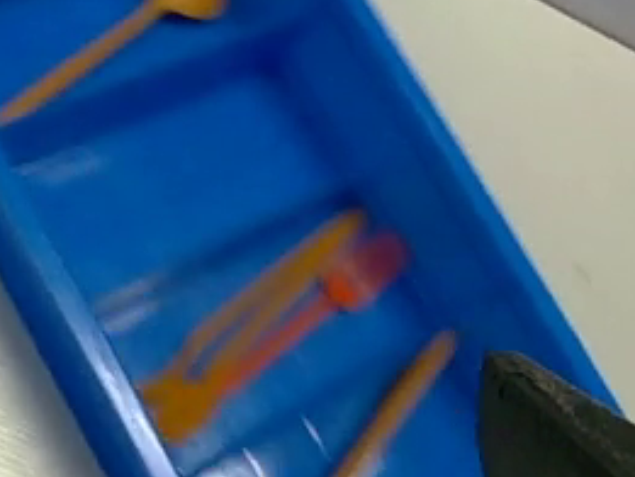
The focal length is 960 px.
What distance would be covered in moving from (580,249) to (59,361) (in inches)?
12.16

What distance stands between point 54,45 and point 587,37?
0.339m

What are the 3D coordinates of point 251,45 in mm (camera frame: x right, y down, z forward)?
(-32, -92, 457)

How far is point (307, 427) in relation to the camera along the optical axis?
451mm

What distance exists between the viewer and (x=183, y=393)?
0.431 metres

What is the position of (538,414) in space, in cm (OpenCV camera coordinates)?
(2.7, 2.2, 11.9)

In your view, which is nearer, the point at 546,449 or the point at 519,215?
the point at 546,449

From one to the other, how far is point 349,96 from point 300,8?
49 millimetres

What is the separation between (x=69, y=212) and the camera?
1.445ft

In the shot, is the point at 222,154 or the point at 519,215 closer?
the point at 222,154

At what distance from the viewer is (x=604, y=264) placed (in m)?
0.565

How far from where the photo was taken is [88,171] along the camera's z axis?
45.0cm

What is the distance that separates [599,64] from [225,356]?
1.062 feet

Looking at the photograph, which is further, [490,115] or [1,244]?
[490,115]

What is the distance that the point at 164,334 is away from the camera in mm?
438

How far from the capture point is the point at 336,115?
485mm

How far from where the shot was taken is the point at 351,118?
1.560 feet

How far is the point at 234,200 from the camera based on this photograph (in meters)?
0.476

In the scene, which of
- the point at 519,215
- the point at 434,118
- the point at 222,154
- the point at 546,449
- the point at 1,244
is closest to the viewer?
the point at 546,449

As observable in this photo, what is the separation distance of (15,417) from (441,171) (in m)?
0.218

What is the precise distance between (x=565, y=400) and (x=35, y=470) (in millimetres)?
330

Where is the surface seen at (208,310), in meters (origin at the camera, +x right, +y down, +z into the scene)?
(-0.052, 0.034, 0.450)

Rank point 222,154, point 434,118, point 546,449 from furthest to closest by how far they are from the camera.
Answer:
point 222,154 → point 434,118 → point 546,449
